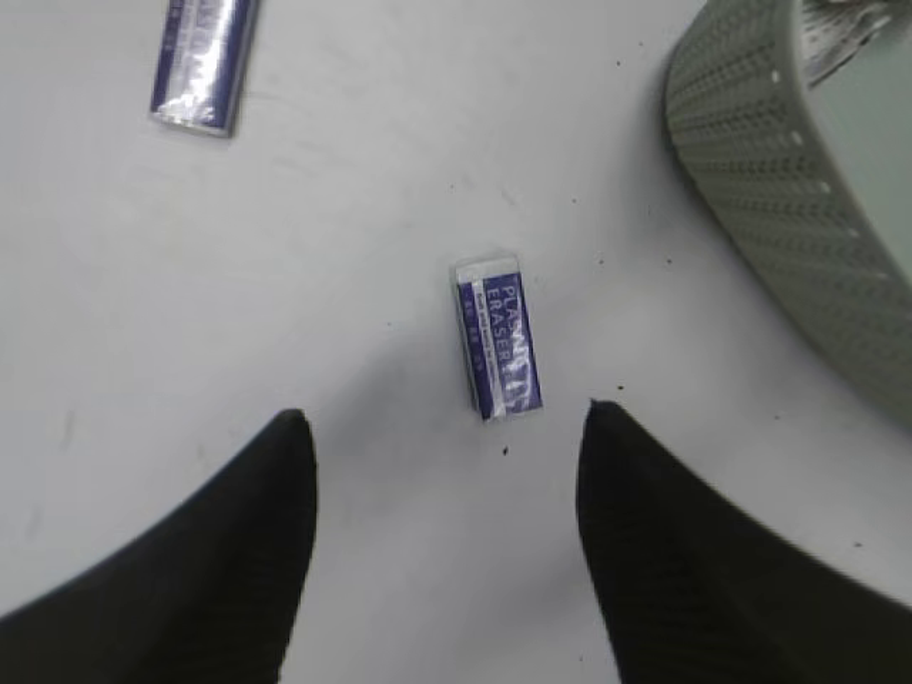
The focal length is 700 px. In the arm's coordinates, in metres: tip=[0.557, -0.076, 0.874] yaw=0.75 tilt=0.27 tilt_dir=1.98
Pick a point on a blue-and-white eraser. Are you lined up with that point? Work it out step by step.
Blue-and-white eraser: pixel (489, 285)
Where the gripper would land: (416, 340)
Gap right in the picture ~ 0.023 m
Gap up in the picture ~ 0.017 m
Picture right, in the arm's axes = (cos(yaw), sin(yaw)) = (cos(0.75), sin(0.75)) = (0.732, 0.682)
Picture up, in the arm's axes = (-sin(yaw), cos(yaw)) = (-0.682, 0.732)
Move = gap right * picture right + gap up * picture up = 0.023 * (0.732, 0.682) + 0.017 * (-0.682, 0.732) = (0.005, 0.028) m
New position = tip + move = (0.557, -0.076) + (0.005, 0.028) = (0.562, -0.048) m
Distance to move = sqrt(0.005**2 + 0.028**2) = 0.028 m
Lined up (within 0.02 m)? 0.028 >= 0.02, so no
